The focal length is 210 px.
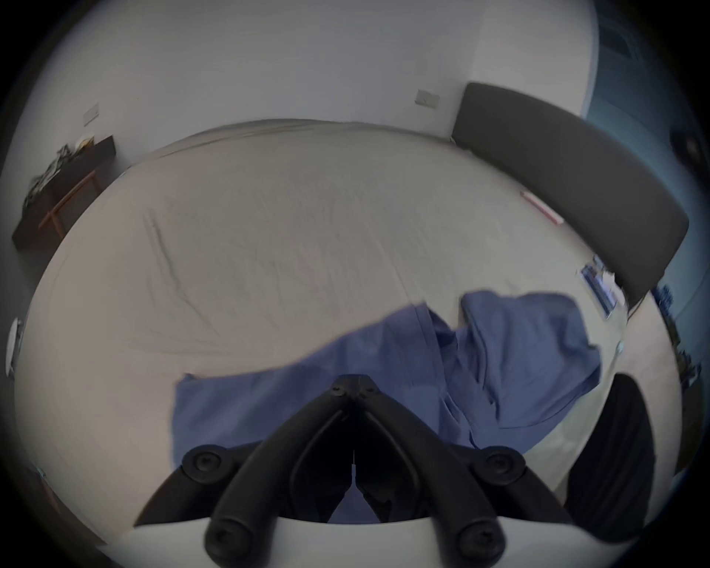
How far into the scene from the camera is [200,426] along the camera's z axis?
0.11 meters

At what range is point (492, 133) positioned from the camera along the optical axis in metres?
0.83

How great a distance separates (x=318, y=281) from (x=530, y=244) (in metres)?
0.47

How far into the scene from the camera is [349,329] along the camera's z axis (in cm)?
18.9

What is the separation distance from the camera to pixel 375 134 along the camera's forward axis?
797mm

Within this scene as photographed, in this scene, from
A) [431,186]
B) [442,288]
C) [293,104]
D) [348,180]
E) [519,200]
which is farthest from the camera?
[293,104]

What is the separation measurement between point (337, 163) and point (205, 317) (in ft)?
1.49

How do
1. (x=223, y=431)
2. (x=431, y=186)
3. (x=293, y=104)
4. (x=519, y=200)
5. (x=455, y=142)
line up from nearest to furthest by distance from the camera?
(x=223, y=431), (x=431, y=186), (x=519, y=200), (x=293, y=104), (x=455, y=142)

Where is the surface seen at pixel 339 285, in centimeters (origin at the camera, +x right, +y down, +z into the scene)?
(-1.7, 0.1, 22.1)

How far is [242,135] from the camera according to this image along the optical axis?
2.158ft

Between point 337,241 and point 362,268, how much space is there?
5.5 centimetres

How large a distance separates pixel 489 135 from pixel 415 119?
0.49 m

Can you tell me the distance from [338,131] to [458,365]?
978mm

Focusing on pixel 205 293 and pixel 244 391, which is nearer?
pixel 244 391

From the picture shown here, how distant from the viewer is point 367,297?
214 mm

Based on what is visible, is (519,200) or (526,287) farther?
(519,200)

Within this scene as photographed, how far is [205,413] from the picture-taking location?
0.12 m

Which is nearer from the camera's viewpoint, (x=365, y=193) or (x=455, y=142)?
(x=365, y=193)

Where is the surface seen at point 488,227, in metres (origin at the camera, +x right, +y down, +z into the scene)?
(0.272, -0.118, 0.365)

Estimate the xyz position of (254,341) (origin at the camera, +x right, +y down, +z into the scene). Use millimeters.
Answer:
(-89, 50, 168)

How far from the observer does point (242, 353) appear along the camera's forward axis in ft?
0.52

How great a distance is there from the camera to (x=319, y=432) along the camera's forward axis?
0.06 meters

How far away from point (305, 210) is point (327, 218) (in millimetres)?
41
